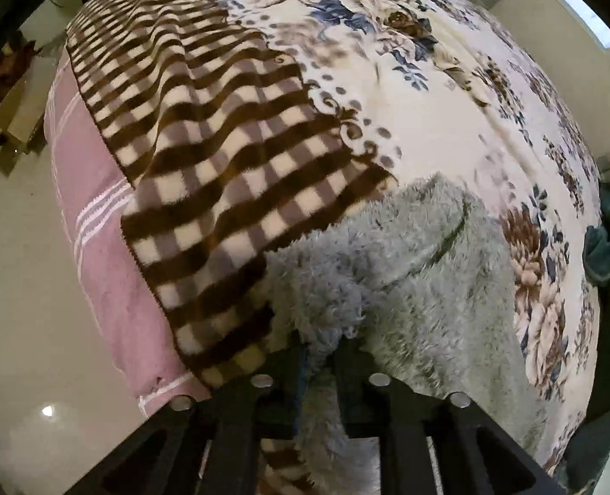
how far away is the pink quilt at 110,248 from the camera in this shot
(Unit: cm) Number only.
13.5
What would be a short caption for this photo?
Gripper holding fuzzy gray fabric on a bed
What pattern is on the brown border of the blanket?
It has a checkered pattern of brown and cream.
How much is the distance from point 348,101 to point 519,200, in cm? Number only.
26.2
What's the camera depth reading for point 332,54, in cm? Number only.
21.4
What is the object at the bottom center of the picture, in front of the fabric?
It is a black two-fingered gripper.
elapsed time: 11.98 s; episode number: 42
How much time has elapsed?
11.98 s
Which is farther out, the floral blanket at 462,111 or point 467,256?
floral blanket at 462,111
